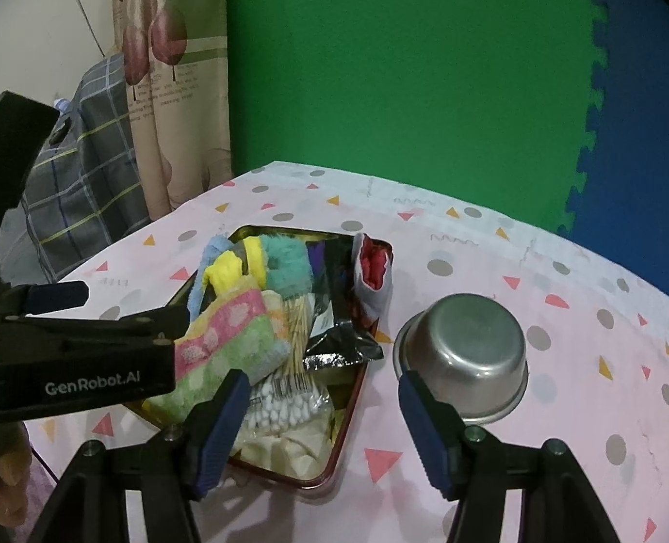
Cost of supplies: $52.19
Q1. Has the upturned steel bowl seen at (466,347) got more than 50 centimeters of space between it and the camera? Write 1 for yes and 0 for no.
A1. 0

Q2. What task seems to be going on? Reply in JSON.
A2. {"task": "sorting or picking up small household items on a table"}

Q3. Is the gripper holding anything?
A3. No, the gripper's jaws are open and empty.

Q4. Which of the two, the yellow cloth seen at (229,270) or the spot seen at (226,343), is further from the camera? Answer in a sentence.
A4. The yellow cloth, it's more distant.

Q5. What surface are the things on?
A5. A table with a pale, shape-patterned cover

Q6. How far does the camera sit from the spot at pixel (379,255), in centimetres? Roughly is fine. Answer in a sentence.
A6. Its depth is about 23 centimeters.

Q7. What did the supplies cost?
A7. $52.19

